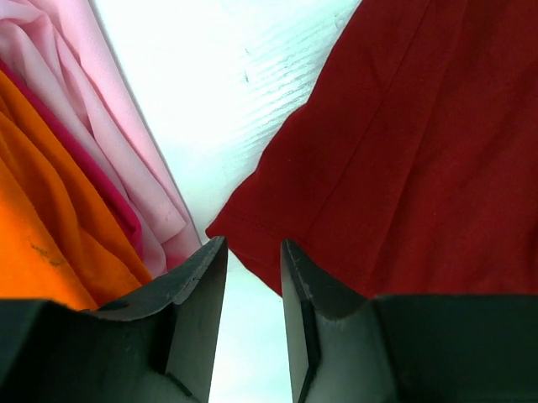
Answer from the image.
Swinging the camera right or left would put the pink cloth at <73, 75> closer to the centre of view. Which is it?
Left
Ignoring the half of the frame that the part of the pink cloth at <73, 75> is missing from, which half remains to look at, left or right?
Left
